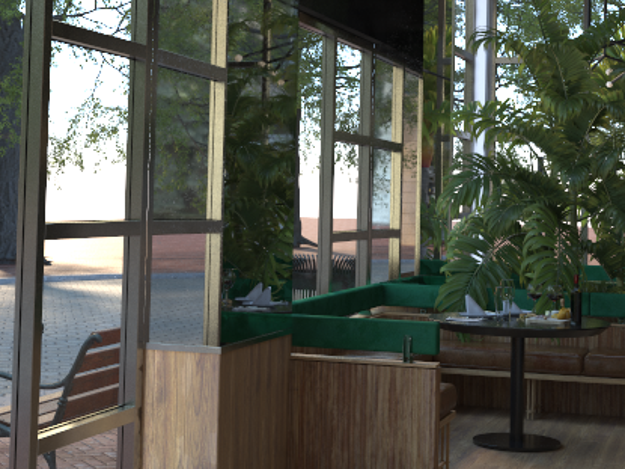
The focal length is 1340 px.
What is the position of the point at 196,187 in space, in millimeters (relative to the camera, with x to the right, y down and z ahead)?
(-535, -218, 6157)

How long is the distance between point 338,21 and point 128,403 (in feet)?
11.6

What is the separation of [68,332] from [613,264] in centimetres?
539

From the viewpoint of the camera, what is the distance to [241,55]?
627 centimetres

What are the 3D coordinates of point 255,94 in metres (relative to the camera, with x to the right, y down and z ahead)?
(-0.28, -0.68, 6.46)

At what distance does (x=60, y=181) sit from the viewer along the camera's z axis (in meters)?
5.54

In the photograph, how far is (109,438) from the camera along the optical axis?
608 centimetres

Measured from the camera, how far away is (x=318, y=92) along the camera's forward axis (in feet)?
29.2

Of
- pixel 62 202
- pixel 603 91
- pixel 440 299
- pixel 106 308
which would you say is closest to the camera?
pixel 62 202

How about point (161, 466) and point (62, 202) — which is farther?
point (161, 466)

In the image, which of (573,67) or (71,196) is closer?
(71,196)

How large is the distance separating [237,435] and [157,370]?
505mm

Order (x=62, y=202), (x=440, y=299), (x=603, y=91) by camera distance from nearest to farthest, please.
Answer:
(x=62, y=202), (x=440, y=299), (x=603, y=91)

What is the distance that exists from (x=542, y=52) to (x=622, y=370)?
2.53m

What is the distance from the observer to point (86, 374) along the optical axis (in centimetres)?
584

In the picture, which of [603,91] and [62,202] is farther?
[603,91]

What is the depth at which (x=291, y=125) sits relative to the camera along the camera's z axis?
276 inches

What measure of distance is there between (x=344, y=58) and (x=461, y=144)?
4344mm

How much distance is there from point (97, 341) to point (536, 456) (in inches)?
122

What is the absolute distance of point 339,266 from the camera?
31.2 ft

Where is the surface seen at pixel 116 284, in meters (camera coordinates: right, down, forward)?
(-0.89, 0.22, 6.09)

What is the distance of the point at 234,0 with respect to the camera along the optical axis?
6.14m

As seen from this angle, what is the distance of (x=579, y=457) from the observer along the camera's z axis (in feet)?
25.9
